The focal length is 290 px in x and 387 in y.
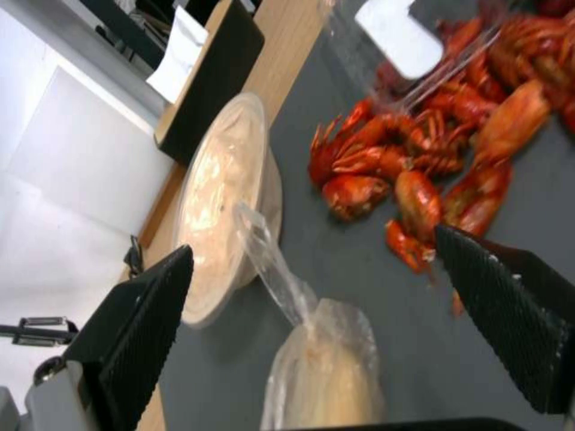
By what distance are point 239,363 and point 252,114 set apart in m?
0.215

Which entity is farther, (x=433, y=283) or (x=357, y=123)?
(x=357, y=123)

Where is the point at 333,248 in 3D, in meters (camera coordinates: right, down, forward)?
(0.044, 0.021, 0.276)

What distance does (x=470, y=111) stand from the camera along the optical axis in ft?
0.676

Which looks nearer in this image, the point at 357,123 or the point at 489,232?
the point at 489,232

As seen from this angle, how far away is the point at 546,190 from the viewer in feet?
0.583

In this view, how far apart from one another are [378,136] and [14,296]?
0.717 metres

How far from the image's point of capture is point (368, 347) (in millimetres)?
206

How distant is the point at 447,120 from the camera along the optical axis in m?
0.219

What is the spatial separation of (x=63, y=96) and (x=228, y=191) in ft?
1.153

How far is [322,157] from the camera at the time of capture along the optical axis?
287 mm

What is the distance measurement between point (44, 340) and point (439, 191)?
1.991 feet

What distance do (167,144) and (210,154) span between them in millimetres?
180

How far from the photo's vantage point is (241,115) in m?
0.359

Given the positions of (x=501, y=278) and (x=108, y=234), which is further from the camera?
(x=108, y=234)

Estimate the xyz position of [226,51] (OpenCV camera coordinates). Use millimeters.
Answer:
(-106, -220, 509)

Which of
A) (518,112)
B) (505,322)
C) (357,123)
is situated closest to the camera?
(505,322)

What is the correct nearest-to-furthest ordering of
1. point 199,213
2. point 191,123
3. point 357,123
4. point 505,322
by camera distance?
1. point 505,322
2. point 357,123
3. point 199,213
4. point 191,123

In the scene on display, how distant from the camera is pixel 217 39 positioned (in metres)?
0.500

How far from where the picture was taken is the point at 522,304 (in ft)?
0.238

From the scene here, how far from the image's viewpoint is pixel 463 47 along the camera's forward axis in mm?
224

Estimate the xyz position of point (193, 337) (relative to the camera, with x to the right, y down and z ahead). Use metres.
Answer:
(-0.131, 0.126, 0.410)

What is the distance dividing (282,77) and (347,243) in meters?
0.260
